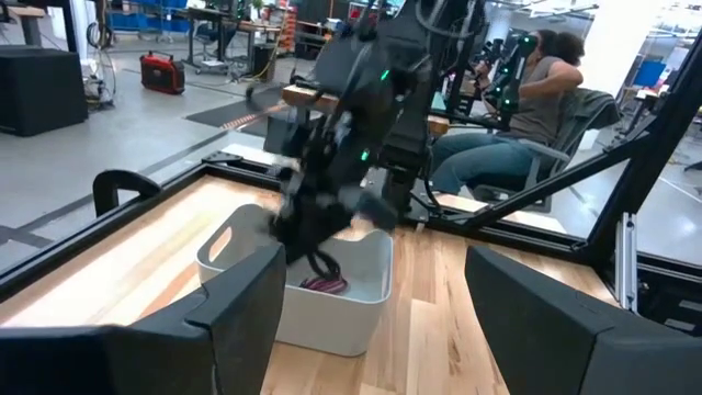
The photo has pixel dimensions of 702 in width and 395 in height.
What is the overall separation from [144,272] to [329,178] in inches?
10.91

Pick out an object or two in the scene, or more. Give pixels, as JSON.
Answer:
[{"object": "dark red cable", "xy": [325, 285]}]

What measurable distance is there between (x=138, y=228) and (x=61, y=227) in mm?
1697

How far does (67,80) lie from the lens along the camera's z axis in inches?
110.23

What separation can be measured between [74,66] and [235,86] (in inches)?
83.89

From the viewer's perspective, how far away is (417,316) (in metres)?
0.442

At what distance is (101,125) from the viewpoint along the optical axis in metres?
3.022

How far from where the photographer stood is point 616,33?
136.99 inches

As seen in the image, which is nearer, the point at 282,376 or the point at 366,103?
the point at 366,103

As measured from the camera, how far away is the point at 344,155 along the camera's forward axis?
0.323 metres

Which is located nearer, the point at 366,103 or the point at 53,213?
the point at 366,103

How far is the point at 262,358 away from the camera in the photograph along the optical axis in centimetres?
8.5

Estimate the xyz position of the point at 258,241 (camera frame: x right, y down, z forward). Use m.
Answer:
(-0.127, 0.056, 0.477)

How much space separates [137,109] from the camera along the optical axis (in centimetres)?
351.6

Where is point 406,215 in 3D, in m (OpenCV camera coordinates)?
(0.094, 0.027, 0.632)

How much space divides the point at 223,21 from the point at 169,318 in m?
5.458

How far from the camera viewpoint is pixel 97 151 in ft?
8.414

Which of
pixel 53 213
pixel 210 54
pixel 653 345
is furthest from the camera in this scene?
pixel 210 54
